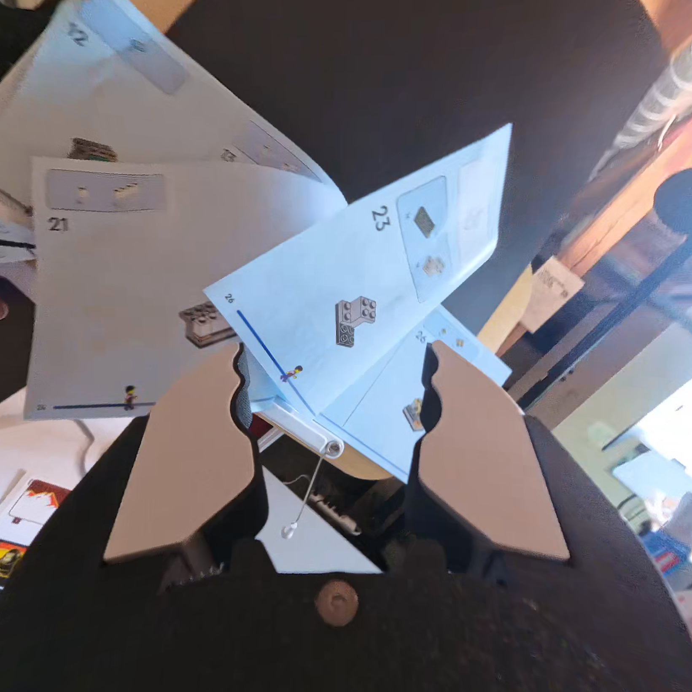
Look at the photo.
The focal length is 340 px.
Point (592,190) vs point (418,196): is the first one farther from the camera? yes
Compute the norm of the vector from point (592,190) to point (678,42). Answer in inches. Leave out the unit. 41.9
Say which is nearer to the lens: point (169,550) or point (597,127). point (169,550)
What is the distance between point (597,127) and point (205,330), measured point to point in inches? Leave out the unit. 14.2
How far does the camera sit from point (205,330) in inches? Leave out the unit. 6.3
